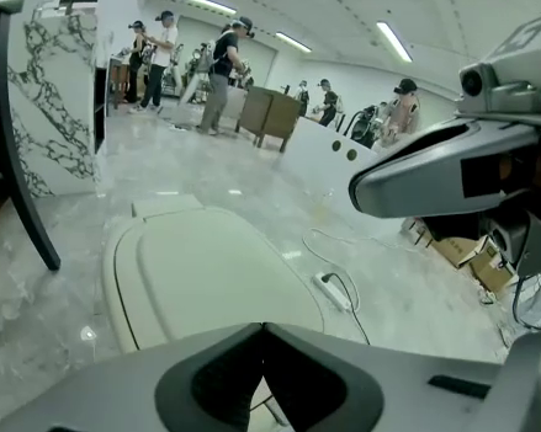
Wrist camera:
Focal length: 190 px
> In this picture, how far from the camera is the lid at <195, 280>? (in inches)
7.0 inches
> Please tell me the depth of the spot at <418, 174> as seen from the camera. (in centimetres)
6.9 centimetres
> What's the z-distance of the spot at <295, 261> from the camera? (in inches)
35.8 inches
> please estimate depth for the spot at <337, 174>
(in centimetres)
179.3 centimetres
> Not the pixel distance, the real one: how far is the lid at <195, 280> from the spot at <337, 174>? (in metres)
1.839 metres
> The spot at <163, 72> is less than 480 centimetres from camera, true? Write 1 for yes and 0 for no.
1
